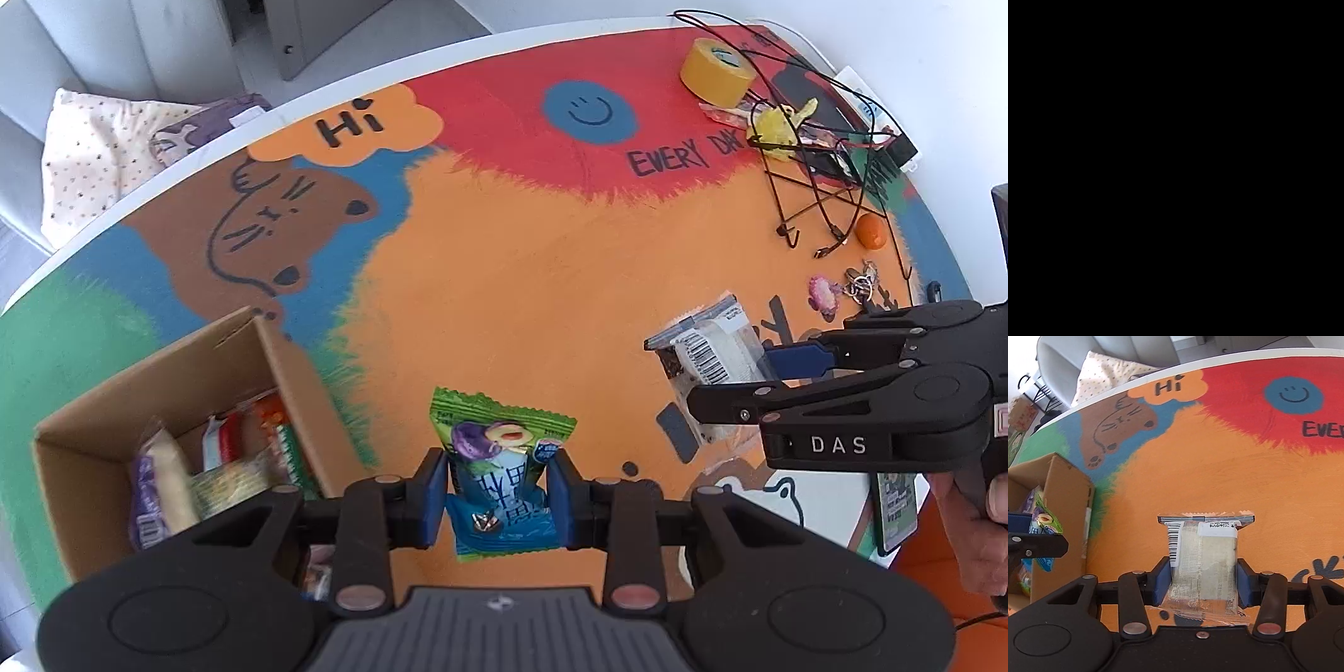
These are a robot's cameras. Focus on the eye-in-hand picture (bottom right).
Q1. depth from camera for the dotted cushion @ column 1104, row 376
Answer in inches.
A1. 27.8 inches or so.

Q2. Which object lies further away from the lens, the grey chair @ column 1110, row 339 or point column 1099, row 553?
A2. That would be the grey chair @ column 1110, row 339.

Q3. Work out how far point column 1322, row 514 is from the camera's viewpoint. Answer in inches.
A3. Close to 8.8 inches.

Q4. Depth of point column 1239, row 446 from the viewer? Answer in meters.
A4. Maybe 0.289 meters.

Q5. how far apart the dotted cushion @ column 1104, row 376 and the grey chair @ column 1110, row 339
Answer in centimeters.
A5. That's roughly 15.6 centimeters.

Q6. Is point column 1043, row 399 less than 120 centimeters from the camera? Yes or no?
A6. no

